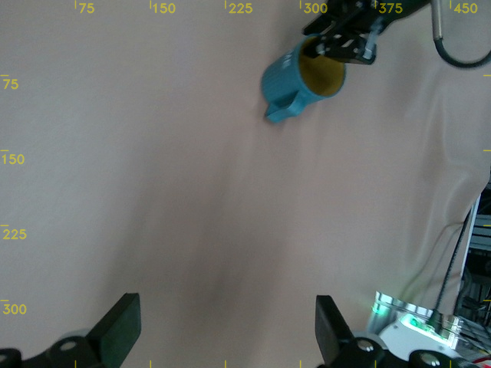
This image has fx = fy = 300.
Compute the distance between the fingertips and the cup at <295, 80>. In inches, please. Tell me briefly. Close to 11.5 in.
